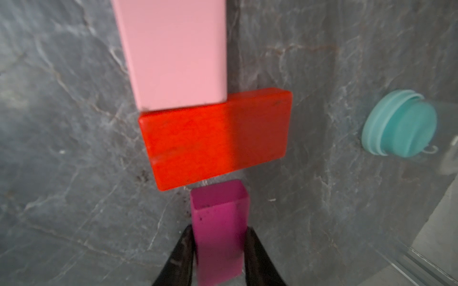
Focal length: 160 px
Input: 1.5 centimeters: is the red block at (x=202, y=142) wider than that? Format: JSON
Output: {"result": true}
